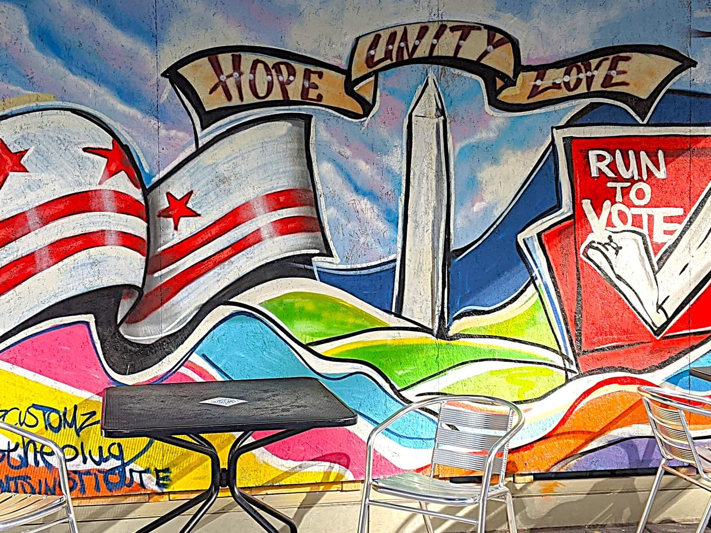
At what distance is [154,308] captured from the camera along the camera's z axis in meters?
4.40

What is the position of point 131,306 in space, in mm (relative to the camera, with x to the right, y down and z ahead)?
(-1024, 183, 4371)

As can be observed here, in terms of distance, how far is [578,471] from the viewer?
4.76 meters

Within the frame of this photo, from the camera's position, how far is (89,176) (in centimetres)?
432

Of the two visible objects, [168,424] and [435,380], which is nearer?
[168,424]

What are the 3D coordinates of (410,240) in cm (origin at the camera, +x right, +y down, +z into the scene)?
(26, -12, 457)

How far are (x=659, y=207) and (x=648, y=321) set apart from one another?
573mm

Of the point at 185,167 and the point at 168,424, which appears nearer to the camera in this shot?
the point at 168,424

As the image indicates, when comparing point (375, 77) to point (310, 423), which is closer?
point (310, 423)

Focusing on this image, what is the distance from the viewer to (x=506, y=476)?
4768 millimetres

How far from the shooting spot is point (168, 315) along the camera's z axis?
173 inches

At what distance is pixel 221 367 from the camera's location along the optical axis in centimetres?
446

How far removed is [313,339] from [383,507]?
33.2 inches

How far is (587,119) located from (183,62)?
1.96m

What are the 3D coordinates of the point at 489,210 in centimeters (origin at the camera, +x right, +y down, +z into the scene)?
(65, -27, 462)

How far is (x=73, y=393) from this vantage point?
171 inches

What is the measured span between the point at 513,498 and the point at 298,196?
1838 mm

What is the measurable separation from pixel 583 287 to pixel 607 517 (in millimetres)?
1172

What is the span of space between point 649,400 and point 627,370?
52cm

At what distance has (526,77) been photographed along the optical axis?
15.1ft

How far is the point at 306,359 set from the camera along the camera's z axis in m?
4.52
